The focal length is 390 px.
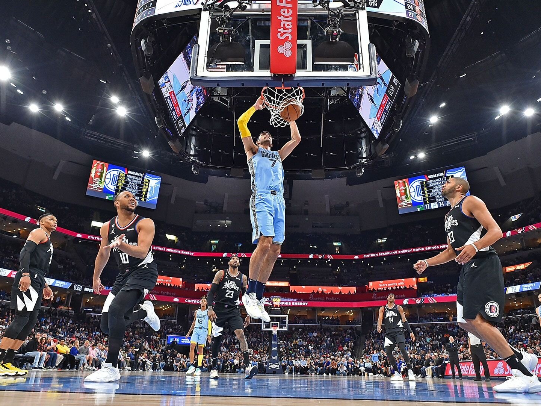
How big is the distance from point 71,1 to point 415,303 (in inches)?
1125

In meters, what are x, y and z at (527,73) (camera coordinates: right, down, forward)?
(12.65, -6.39, 19.30)

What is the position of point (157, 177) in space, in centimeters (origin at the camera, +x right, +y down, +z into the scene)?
(-903, -204, 3136)

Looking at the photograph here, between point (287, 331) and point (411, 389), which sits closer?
point (411, 389)

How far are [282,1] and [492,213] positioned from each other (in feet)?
107

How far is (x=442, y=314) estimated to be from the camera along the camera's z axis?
34.8 m

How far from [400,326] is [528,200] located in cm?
2675

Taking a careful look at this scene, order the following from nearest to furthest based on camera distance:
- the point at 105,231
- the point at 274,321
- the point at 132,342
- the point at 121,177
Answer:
the point at 105,231
the point at 274,321
the point at 132,342
the point at 121,177

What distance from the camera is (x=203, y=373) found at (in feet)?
41.7

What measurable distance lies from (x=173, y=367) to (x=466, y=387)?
1855cm

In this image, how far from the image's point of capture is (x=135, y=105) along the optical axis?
2104cm

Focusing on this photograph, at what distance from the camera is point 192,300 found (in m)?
31.2

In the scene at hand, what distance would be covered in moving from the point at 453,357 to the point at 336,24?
11.9m

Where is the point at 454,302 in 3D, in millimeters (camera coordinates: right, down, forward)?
(14191, 7640, 30230)

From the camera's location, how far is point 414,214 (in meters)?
36.2

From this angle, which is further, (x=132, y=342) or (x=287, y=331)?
(x=287, y=331)

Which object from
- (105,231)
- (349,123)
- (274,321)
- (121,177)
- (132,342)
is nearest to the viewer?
(105,231)

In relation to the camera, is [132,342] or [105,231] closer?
[105,231]

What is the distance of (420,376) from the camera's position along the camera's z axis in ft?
56.0

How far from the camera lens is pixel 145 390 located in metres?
3.18

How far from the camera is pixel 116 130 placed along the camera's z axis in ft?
87.0

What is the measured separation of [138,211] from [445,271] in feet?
88.0

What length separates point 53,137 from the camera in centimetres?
2987
